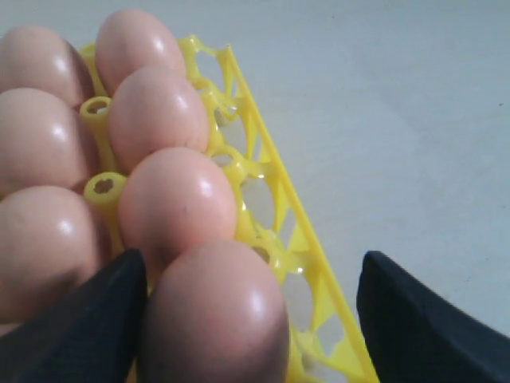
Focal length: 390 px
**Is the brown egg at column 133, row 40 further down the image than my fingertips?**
No

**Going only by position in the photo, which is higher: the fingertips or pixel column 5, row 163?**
Pixel column 5, row 163

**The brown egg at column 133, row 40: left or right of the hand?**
Left

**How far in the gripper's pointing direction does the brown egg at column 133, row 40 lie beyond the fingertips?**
8.1 cm

